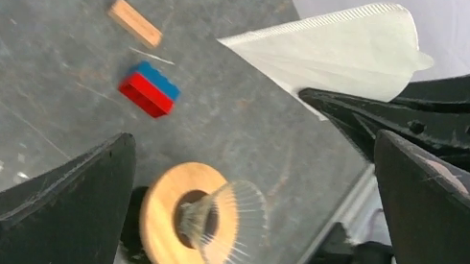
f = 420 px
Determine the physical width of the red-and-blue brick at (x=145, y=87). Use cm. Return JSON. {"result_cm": 4.8}
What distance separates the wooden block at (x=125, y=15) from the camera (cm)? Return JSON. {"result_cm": 53.3}
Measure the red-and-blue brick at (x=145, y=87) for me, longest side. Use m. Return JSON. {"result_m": 0.071}
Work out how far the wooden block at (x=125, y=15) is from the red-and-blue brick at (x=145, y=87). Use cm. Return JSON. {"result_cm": 10.1}
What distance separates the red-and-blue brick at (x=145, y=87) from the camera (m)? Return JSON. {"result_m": 0.510}
